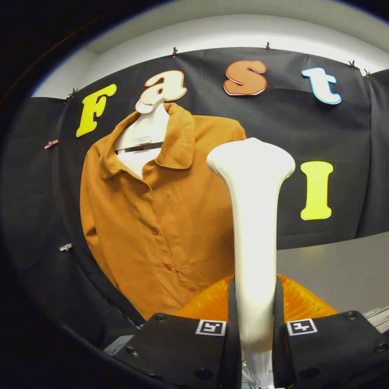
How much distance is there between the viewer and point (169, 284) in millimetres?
354

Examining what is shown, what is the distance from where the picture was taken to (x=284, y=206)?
0.682 meters

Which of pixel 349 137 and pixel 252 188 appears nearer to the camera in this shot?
pixel 252 188

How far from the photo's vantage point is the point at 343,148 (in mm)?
566

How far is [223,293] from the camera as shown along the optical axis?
102 millimetres

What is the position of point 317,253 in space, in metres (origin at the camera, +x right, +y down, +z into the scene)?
(0.291, 0.173, 0.337)

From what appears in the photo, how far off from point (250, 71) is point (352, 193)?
84.0 cm

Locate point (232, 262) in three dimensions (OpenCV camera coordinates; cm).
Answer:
(6.6, 14.8, 31.2)

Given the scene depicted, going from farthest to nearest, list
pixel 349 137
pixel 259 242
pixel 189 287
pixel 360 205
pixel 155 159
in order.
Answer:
pixel 360 205, pixel 349 137, pixel 189 287, pixel 155 159, pixel 259 242

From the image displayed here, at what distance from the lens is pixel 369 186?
1.825ft

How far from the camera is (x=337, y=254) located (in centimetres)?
30.3

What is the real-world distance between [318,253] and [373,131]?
799 millimetres

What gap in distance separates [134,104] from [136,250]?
2.499 feet

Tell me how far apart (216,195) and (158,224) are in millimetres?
132

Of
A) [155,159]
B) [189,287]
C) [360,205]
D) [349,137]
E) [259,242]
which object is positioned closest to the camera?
[259,242]

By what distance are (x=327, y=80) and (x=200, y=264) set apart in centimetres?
101.3

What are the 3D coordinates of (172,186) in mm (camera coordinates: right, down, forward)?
(-41, -18, 329)

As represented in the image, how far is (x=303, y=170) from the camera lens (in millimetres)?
637

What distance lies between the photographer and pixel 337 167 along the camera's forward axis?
0.592m

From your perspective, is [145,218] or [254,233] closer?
[254,233]

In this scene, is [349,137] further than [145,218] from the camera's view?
Yes

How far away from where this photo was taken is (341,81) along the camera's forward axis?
47.6cm

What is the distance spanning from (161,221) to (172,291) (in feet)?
0.632
